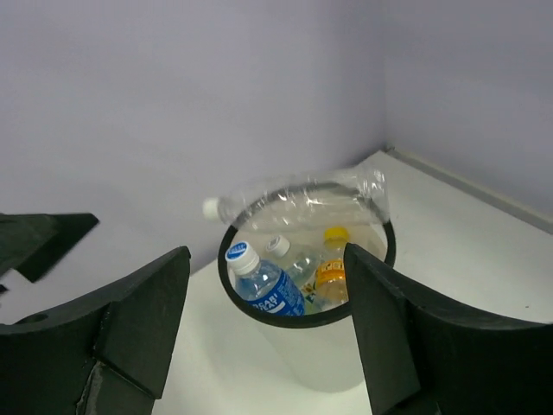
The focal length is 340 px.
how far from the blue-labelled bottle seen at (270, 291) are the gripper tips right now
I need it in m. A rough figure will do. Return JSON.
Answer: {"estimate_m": 0.21}
